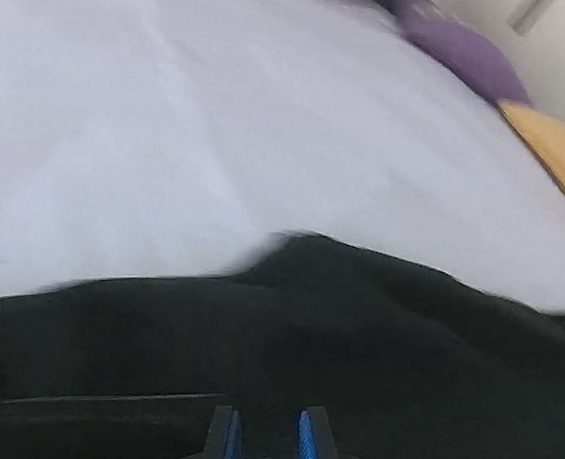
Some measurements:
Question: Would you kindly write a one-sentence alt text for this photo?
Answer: A black garment lies on a white bed, with purple and yellow cushions in the upper right corner and two gripper tips at the bottom edge.

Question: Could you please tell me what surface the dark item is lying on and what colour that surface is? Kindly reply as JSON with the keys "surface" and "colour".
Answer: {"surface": "bed", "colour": "white"}

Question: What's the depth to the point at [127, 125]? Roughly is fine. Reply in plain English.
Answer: The distance between the lens and the point at [127, 125] is 320 mm.

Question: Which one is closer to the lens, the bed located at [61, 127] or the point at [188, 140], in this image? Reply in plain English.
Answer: Of the bed located at [61, 127] and the point at [188, 140], the lower depth value goes to the bed located at [61, 127].

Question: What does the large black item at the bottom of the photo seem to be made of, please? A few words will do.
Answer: Soft woven fabric

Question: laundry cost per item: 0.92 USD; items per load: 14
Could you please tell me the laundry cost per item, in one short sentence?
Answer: The laundry cost per item is 0.92 USD.

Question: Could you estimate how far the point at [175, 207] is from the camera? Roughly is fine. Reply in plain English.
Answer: The camera sees the point at [175, 207] at a depth of 286 mm.

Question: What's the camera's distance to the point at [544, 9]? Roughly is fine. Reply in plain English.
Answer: The depth of the point at [544, 9] is 2253 mm.

